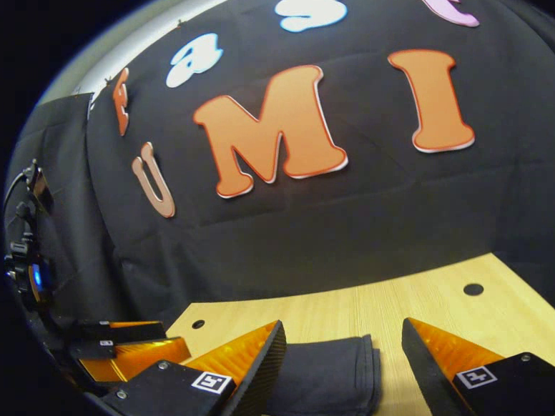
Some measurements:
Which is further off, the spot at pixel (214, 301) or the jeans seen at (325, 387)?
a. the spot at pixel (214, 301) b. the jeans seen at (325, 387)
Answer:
a.
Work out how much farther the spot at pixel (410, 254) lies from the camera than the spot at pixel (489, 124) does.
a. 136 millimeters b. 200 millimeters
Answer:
b.
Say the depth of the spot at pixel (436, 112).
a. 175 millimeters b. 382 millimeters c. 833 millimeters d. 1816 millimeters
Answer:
b.
